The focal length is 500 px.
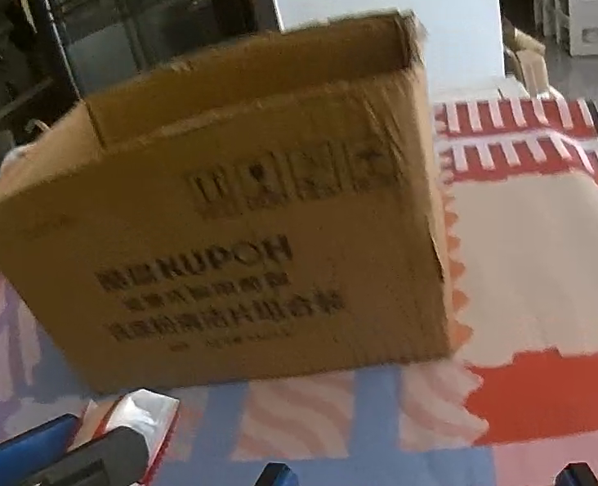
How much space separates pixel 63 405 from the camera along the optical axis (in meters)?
0.32

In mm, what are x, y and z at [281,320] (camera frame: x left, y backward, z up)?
(9, -242, -37)

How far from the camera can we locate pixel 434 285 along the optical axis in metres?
0.22

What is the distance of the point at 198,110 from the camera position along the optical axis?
335 mm

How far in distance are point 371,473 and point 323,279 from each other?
0.09 meters

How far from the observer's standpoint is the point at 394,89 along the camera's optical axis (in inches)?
6.62

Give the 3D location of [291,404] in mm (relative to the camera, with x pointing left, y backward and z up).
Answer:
(6, -255, -83)

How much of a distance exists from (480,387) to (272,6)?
1.32 meters

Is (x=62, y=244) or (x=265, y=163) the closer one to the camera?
(x=265, y=163)

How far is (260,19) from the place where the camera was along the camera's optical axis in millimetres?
1340

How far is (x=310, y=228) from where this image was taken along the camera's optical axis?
206 mm

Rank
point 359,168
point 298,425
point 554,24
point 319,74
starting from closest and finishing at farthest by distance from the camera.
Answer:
1. point 359,168
2. point 298,425
3. point 319,74
4. point 554,24

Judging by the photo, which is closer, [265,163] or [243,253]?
[265,163]

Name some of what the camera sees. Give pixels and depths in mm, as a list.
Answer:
- packet [146, 419]: 159 mm

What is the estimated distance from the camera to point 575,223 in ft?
1.01

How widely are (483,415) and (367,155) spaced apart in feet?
0.43

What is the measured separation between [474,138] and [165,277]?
338mm

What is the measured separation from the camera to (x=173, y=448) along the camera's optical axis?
0.26 m
